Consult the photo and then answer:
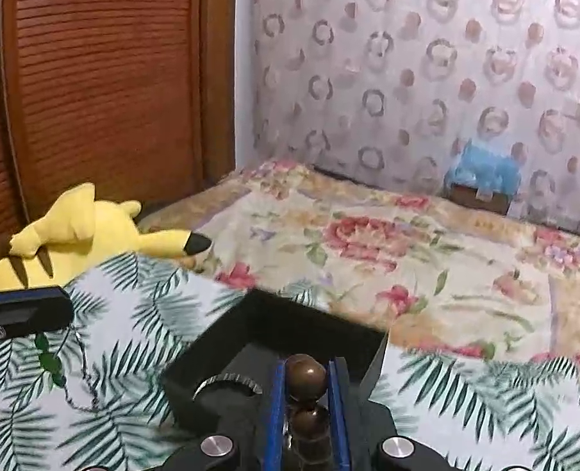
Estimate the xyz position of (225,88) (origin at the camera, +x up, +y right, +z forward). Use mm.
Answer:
(913, -397, 2301)

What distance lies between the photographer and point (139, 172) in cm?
121.5

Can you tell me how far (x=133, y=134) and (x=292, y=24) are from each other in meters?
1.348

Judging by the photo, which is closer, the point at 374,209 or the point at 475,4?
the point at 374,209

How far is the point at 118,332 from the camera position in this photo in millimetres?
377

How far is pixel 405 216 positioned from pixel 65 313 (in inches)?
48.42

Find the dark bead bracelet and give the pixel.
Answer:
[311, 456]

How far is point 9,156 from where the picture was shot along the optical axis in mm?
819

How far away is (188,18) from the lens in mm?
1202

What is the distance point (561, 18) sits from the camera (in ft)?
4.403

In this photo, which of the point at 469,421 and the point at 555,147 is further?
the point at 555,147

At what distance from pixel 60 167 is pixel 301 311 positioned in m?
0.922

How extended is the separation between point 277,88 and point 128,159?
4.371 ft

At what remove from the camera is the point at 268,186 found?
142.1cm

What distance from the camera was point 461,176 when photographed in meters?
1.861

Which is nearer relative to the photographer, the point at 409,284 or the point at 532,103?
the point at 409,284

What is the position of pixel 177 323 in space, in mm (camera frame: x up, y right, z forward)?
(-90, -118, 393)

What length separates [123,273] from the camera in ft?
1.561
